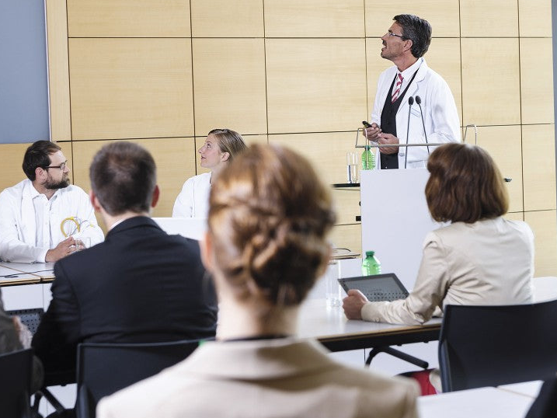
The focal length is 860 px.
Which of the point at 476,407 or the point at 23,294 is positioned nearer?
the point at 476,407

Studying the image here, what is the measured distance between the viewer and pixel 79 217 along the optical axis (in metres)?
5.23

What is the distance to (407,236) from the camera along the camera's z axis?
4.11 meters

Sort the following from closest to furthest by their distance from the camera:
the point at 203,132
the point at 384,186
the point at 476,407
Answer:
the point at 476,407
the point at 384,186
the point at 203,132

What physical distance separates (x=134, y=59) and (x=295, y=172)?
5.54 metres

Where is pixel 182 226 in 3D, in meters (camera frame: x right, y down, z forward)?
(-0.47, 0.09, 4.23)

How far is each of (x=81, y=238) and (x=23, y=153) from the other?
5.76ft

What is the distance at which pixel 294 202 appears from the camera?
1026mm

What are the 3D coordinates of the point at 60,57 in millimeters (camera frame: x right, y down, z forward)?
(-1563, -1086, 6163)

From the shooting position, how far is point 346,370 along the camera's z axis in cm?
108

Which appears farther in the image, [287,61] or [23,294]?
[287,61]

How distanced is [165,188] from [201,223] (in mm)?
2371

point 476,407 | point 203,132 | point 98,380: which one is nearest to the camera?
point 476,407

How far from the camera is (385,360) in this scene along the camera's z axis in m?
4.17

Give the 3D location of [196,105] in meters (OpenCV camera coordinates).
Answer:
(-0.62, -0.79, 6.53)

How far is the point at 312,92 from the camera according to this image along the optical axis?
22.3 feet

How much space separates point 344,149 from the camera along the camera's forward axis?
6.90m

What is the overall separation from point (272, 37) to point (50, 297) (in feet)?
10.4

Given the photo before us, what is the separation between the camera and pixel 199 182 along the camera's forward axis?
5.55 m

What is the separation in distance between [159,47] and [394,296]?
384 cm

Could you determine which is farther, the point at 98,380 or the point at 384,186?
the point at 384,186

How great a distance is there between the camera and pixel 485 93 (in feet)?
23.8

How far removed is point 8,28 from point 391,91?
2801mm
